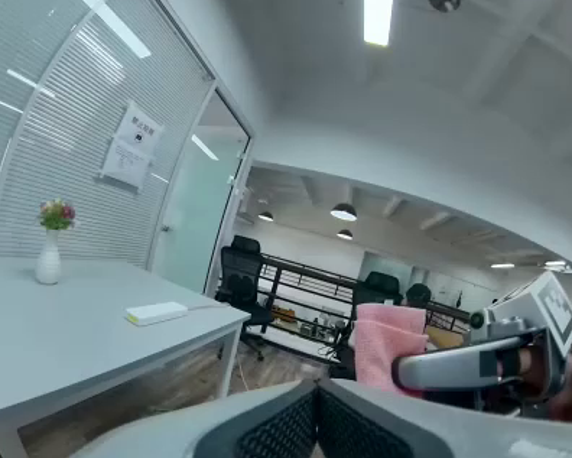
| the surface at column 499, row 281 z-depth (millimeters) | 3303 |
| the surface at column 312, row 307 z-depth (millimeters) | 3112 |
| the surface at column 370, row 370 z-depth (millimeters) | 119 |
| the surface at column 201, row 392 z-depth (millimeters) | 1299 |
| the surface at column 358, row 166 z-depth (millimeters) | 2552 |
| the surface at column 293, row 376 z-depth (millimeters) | 1966 |
